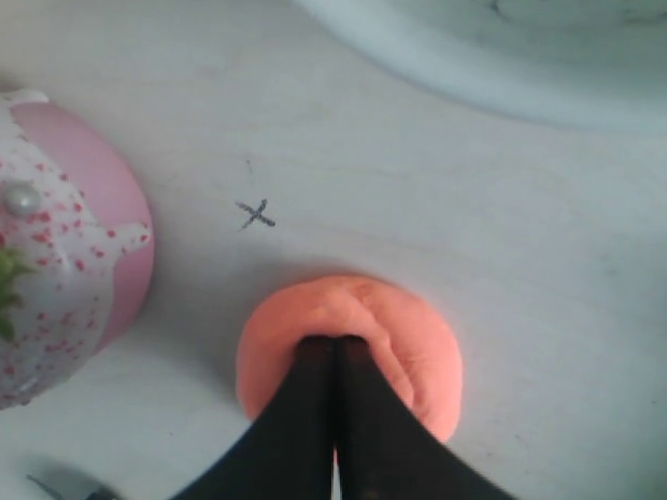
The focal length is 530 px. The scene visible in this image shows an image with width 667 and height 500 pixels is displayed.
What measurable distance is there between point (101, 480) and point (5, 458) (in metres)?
0.030

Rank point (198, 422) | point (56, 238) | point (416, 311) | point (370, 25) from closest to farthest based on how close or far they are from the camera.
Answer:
point (370, 25), point (56, 238), point (416, 311), point (198, 422)

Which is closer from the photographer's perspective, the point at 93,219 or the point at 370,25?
the point at 370,25

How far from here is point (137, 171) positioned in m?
0.125

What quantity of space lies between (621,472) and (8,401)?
0.135 metres

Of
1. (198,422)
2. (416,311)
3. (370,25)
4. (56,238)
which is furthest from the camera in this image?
(198,422)

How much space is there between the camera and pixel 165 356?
5.42 inches

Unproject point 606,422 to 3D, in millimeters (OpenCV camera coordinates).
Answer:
(62, 39, 124)

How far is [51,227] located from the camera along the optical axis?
0.097 metres

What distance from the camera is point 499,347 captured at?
0.406ft

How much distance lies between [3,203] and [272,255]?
0.055 metres

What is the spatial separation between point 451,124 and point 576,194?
30mm

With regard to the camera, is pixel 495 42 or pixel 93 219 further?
pixel 93 219

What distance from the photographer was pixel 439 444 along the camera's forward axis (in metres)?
0.078

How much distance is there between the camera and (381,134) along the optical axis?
0.114m

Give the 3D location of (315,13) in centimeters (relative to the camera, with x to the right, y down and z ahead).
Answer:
(-0.2, -2.8, 6.1)

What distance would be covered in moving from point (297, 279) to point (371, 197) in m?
0.027

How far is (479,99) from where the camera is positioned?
61 mm

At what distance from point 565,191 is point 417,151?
0.104 feet

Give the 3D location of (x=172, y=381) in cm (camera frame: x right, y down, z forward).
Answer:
(-4.2, 3.4, 13.9)

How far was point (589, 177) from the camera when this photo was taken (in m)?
0.110

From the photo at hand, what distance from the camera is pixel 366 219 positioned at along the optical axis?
12.0cm

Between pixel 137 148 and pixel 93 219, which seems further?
pixel 137 148
